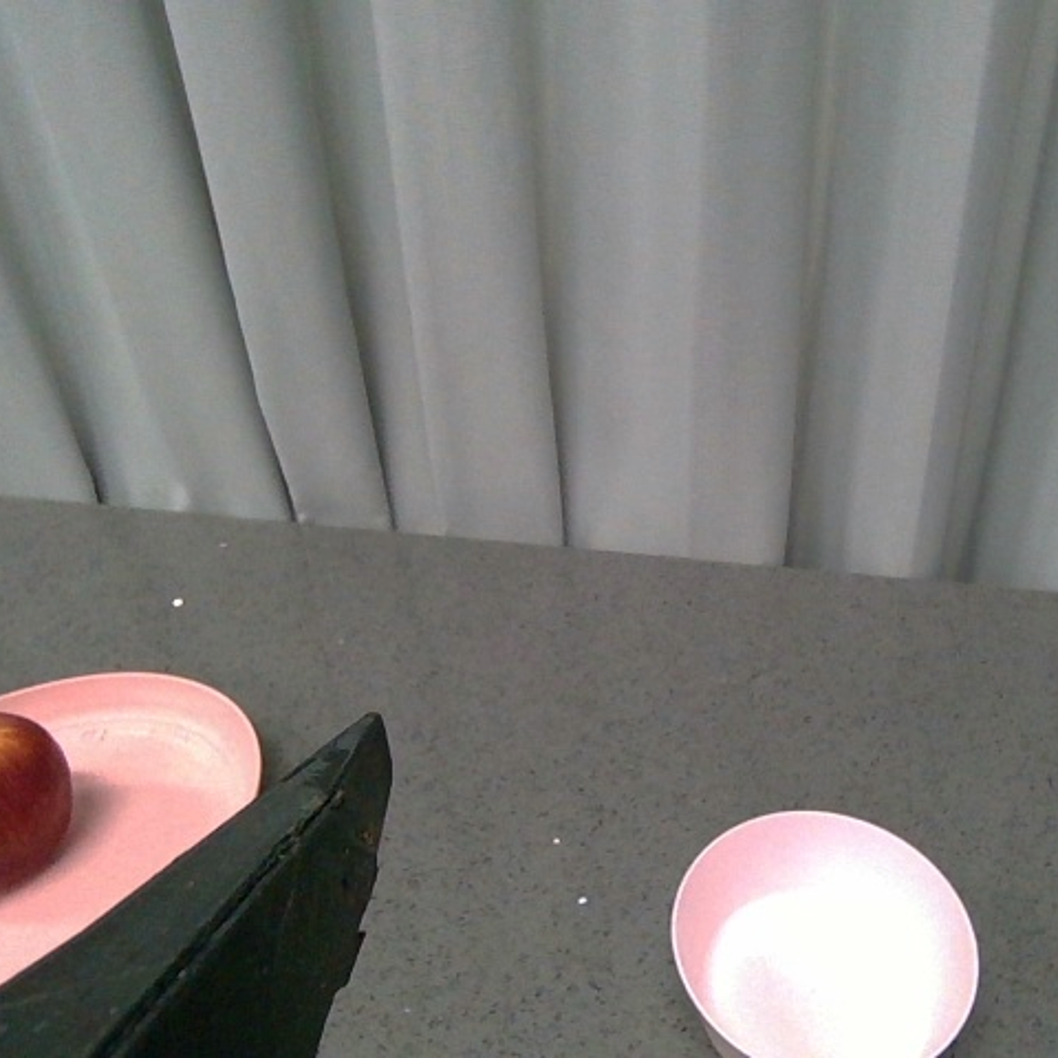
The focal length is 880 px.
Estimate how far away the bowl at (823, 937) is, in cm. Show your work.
True size: about 12.4 cm
Edges: (673, 934), (973, 934)
Size in pixels = 973 - 673 = 300 px
Depth = focal length * true size / size in pixels = 880 * 12.4 / 300 = 36.4 cm
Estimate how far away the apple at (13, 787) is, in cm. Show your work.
True size: about 8.2 cm
Edges: (13, 715), (13, 884)
Size in pixels = 884 - 715 = 169 px
Depth = focal length * true size / size in pixels = 880 * 8.2 / 169 = 42.7 cm
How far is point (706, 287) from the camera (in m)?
0.58
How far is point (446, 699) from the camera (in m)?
0.55
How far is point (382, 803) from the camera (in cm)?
9.8
